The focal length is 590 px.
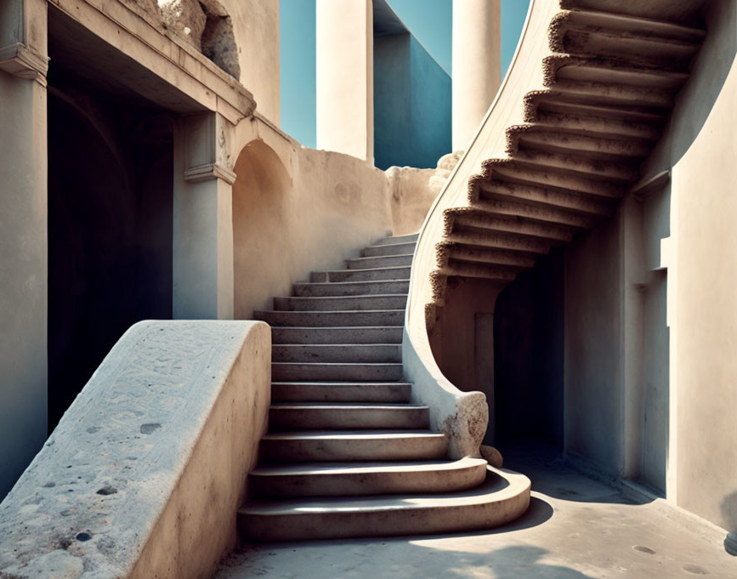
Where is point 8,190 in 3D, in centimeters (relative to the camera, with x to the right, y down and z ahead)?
(-252, -69, 414)

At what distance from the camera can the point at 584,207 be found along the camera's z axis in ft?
22.2

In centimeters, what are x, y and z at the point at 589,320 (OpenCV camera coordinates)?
(288, 41, 767)

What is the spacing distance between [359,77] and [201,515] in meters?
10.8

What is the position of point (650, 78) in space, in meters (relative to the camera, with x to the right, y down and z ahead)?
(2.57, -1.92, 5.34)

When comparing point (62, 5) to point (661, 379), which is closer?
point (62, 5)

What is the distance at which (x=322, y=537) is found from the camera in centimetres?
398

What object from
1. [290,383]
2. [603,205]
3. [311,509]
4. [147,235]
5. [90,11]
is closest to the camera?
[311,509]

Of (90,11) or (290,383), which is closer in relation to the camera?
(90,11)

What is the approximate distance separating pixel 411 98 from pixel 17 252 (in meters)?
15.2

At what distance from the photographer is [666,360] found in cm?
583

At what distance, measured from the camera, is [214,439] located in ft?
11.1

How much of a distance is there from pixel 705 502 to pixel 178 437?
4.26 meters

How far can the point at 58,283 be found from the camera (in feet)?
26.5

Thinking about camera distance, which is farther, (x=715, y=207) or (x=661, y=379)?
(x=661, y=379)

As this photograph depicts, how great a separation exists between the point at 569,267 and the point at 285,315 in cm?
410

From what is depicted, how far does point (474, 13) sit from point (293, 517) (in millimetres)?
11197

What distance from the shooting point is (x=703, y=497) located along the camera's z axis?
4861mm

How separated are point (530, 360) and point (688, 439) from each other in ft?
18.3

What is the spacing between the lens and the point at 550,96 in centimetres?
549

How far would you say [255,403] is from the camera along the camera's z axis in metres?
4.40

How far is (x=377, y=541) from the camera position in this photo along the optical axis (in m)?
3.96

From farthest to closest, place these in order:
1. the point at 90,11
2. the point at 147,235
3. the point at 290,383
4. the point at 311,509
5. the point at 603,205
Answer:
the point at 147,235, the point at 603,205, the point at 290,383, the point at 90,11, the point at 311,509
